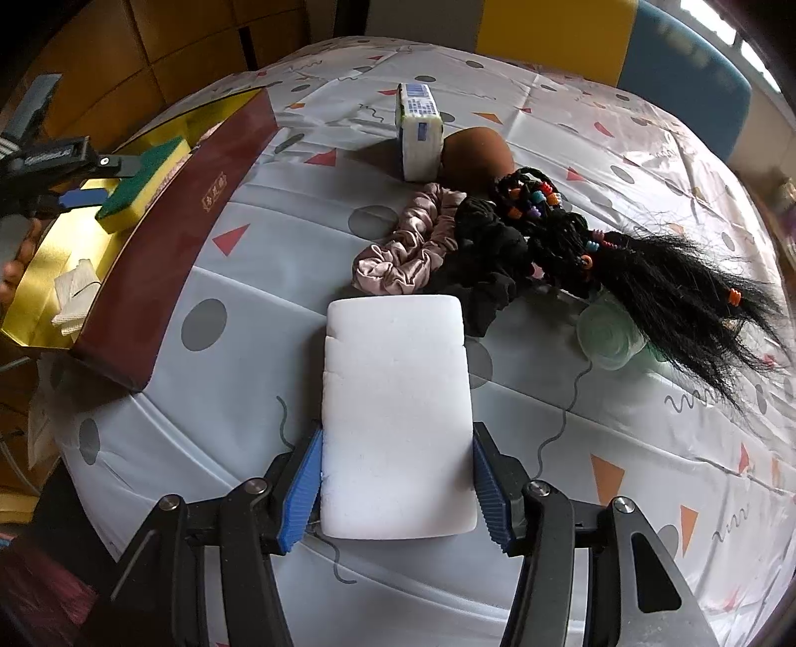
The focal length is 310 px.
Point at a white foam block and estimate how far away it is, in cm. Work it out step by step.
Position in the image: (396, 382)
Endpoints: (322, 420), (471, 414)
Apparent size = sqrt((471 - 322)**2 + (420 - 414)**2) = 149 px
Real size ~ 5.5 cm
Depth = focal length * real size / apparent size = 310 * 5.5 / 149 = 11.4 cm
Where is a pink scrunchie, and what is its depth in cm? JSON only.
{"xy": [399, 266], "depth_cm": 14.1}
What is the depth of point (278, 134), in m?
0.23
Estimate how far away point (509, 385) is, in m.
0.13
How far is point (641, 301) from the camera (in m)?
0.10
